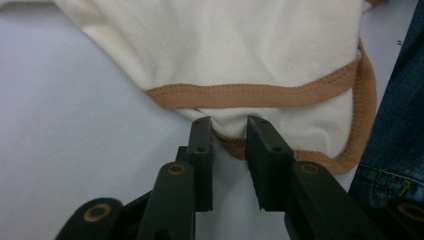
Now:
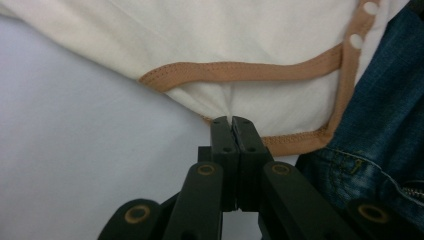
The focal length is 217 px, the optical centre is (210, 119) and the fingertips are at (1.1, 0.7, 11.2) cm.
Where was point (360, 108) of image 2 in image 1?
[400, 122]
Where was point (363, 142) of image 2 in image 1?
[409, 161]
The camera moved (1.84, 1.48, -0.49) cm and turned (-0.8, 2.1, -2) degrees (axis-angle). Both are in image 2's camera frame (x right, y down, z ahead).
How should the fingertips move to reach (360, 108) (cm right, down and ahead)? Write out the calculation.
In image 1: (400, 122)
Lens distortion: small
With the camera's turn undone = (400, 122) rotated by (0.8, -2.1, 2) degrees = (386, 125)
Disparity in x = 386 - 360 = 26 px
Pixels from centre = 386 - 210 = 176 px
Depth = (focal length · move right - pixels from centre · move ahead) / disparity = (217 · 1.84 - 176 · (-0.49)) / 26 = (399.28 - (-86.24)) / 26 = 485.52 / 26 = 18.7 cm
Right of the camera = (x - centre x) · depth / focal length = (360 - 210) · 18.7 / 217 = 12.9 cm
Down from the camera = (y - centre y) · depth / focal length = (108 - 119) · 18.7 / 217 = -0.9 cm
From the fingertips = (right, down, depth) - fingertips = (12.9, -0.9, 18.7) - (1.1, 0.7, 11.2) = (11.8, -1.6, 7.5) cm
Is that point where the fingertips would close? no
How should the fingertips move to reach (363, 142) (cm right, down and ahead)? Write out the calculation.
In image 1: (409, 161)
Lens distortion: small
With the camera's turn undone = (409, 161) rotated by (0.8, -2.1, 2) degrees = (393, 163)
Disparity in x = 393 - 363 = 30 px
Pixels from centre = 393 - 210 = 183 px
Depth = (focal length · move right - pixels from centre · move ahead) / disparity = (217 · 1.84 - 183 · (-0.49)) / 30 = (399.28 - (-89.67)) / 30 = 488.95 / 30 = 16.3 cm
Right of the camera = (x - centre x) · depth / focal length = (363 - 210) · 16.3 / 217 = 11.5 cm
Down from the camera = (y - centre y) · depth / focal length = (142 - 119) · 16.3 / 217 = 1.7 cm
From the fingertips = (right, down, depth) - fingertips = (11.5, 1.7, 16.3) - (1.1, 0.7, 11.2) = (10.4, 1.0, 5.1) cm
Is that point where the fingertips would close? no
